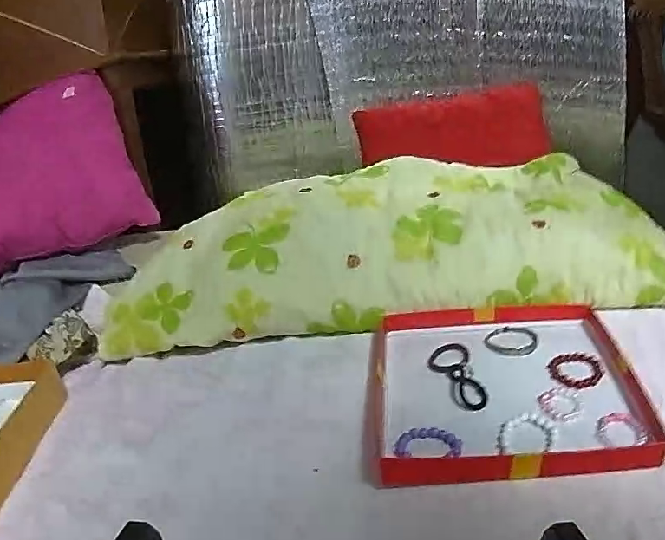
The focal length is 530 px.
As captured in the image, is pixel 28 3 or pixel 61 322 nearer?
pixel 61 322

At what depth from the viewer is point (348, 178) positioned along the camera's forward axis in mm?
880

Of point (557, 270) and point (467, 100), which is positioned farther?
point (467, 100)

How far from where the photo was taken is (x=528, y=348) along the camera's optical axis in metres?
0.58

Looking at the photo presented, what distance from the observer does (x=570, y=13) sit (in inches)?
39.38

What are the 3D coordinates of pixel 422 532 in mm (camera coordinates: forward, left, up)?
(373, -71, -202)

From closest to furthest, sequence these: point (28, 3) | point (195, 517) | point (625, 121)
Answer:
1. point (195, 517)
2. point (28, 3)
3. point (625, 121)

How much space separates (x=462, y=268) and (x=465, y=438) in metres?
0.26

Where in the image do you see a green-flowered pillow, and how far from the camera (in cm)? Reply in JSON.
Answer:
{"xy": [407, 247], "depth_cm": 68.5}

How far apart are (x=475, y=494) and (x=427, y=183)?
559 millimetres

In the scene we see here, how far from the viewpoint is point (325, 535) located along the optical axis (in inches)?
15.09

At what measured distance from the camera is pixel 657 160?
43.51 inches

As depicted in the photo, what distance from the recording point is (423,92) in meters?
1.15

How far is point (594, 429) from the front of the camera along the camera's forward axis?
44.4 cm

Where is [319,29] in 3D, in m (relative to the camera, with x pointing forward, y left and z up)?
(1.113, 0.031, 0.546)

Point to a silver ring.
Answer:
[512, 340]

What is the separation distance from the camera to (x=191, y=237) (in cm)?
80.5

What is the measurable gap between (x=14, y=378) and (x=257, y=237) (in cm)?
39.1

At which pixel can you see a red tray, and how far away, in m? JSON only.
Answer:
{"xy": [518, 468], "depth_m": 0.400}

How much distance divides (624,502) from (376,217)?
48.4cm
